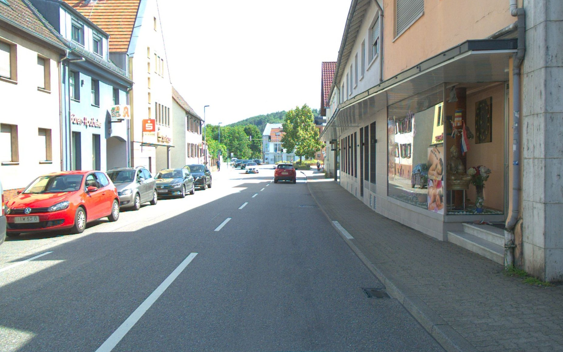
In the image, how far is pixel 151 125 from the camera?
32535mm

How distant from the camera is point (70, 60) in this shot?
20842 mm

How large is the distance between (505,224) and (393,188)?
6.50 m

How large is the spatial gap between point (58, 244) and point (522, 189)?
8529mm

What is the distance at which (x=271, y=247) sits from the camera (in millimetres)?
9493

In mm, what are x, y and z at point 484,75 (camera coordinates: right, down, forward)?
(3502, -1647, 8405)

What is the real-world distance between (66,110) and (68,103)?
14.6 inches

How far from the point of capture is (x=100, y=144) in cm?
2499

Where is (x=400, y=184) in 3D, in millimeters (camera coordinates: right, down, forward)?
(3365, 233, 13752)

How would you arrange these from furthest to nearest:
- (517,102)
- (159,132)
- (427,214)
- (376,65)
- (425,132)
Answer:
(159,132) → (376,65) → (425,132) → (427,214) → (517,102)

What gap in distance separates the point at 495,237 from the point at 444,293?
5.85ft

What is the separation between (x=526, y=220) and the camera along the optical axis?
20.5 feet

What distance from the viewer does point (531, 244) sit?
20.5 ft

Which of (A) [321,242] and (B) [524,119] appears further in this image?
(A) [321,242]

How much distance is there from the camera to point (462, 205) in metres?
9.43

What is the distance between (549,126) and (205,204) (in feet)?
47.9

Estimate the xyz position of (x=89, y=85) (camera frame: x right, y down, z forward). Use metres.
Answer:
(-9.11, -4.11, 23.30)

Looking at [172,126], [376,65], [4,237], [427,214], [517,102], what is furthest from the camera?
[172,126]

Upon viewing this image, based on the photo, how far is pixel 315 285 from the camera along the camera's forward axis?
6.50 metres

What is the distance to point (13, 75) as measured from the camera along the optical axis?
17129 mm

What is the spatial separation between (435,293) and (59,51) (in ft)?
62.2

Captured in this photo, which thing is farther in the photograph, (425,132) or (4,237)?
(425,132)

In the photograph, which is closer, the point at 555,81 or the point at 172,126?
the point at 555,81
